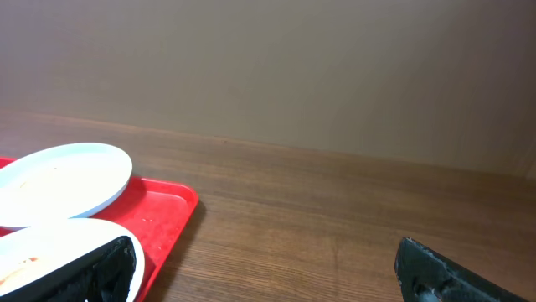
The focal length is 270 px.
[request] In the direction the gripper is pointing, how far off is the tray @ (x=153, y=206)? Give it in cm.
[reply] 24.6 cm more.
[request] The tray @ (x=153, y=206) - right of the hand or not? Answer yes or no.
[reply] no
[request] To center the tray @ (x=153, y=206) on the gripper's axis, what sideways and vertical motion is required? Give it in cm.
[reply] Shift 16.2 cm to the left and 16.4 cm down.
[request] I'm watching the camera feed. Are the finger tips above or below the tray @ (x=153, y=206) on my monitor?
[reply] In the shot, the finger tips are below the tray @ (x=153, y=206).
